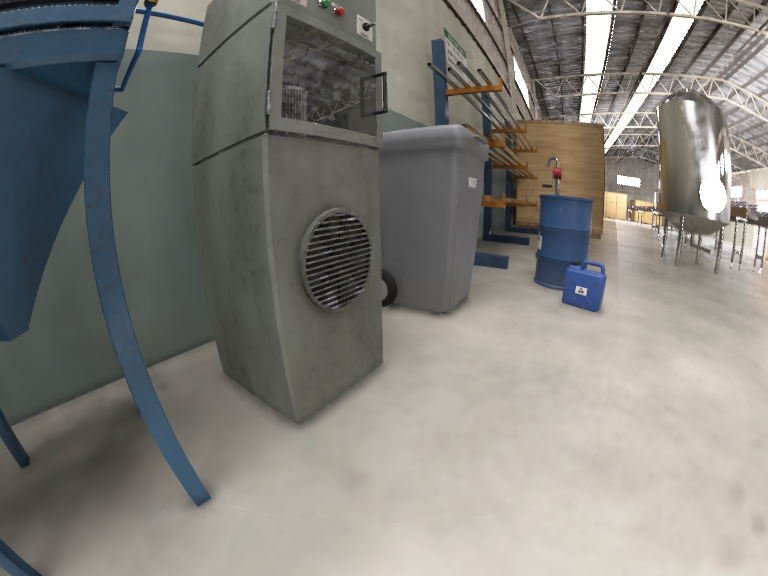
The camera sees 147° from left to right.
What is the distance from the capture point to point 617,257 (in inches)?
116.71

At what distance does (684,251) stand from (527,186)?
155.38 inches

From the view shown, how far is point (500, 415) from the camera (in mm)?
722

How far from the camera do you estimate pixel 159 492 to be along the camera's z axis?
41.9 centimetres

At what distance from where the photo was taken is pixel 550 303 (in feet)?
5.022

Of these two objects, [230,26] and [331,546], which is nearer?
[331,546]

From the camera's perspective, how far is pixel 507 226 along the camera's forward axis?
5143 mm

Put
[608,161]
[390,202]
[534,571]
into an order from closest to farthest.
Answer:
[534,571] → [390,202] → [608,161]

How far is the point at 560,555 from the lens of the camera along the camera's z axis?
31.0cm

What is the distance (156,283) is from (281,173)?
2.560ft

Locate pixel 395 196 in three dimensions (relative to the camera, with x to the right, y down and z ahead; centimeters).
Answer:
(5.4, -42.7, 135.4)

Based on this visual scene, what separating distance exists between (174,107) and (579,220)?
7.252 ft

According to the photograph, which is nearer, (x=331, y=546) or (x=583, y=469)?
(x=331, y=546)

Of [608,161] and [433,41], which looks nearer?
[433,41]

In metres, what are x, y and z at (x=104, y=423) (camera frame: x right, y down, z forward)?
(-0.859, 0.416, 0.564)

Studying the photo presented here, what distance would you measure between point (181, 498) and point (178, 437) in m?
0.216

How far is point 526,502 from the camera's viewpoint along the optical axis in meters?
0.446

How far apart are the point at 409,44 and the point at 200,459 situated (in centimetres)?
303.6

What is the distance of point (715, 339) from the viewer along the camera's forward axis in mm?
867

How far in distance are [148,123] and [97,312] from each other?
710mm

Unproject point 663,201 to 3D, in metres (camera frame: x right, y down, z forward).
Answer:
(3.774, -1.168, 2.668)

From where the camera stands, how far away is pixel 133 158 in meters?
0.738

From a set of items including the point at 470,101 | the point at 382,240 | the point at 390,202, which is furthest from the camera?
the point at 470,101
